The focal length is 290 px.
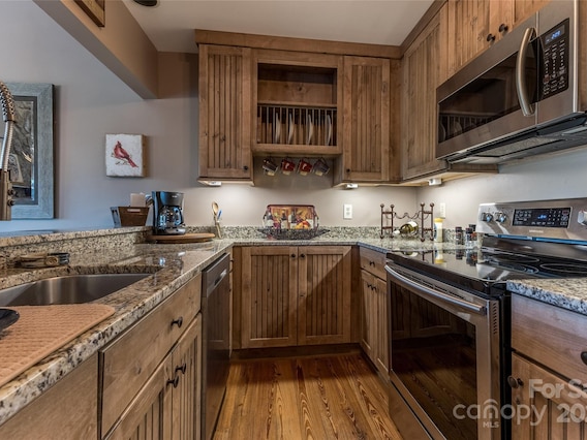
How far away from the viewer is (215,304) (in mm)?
1457

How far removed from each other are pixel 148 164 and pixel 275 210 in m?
1.14

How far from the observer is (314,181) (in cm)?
268

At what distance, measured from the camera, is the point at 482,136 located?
1316 millimetres

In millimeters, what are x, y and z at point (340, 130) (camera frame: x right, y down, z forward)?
(386, -729, 2376)

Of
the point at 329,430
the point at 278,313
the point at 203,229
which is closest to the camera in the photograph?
the point at 329,430

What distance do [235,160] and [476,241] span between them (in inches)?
69.6

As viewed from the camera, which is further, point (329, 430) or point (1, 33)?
point (1, 33)

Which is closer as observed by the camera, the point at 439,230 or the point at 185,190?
the point at 439,230

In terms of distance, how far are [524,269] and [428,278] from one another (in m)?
0.33

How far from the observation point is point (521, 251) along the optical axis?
1386 mm

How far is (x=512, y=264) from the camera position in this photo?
3.79 feet

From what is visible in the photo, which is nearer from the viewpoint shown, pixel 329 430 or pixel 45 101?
pixel 329 430

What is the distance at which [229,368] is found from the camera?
6.72 ft

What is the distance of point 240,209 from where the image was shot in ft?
8.60

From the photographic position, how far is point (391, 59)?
2.40 m

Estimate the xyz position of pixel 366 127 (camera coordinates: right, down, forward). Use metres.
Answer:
(0.60, -0.76, 2.39)

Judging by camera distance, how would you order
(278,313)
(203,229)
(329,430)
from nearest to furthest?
(329,430) < (278,313) < (203,229)

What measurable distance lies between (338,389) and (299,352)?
0.48 meters

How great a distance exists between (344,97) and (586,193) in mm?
1672

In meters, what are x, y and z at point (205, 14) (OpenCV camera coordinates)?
(-0.60, -1.41, 2.05)

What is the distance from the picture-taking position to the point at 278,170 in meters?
2.64

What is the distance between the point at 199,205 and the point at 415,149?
1.82 m
